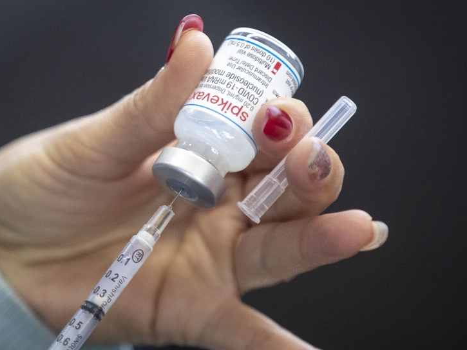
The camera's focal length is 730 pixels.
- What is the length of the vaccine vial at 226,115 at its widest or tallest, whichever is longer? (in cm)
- 5.0 centimeters
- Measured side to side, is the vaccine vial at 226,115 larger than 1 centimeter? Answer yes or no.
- yes
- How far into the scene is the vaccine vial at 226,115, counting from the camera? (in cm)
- 19.5 centimeters
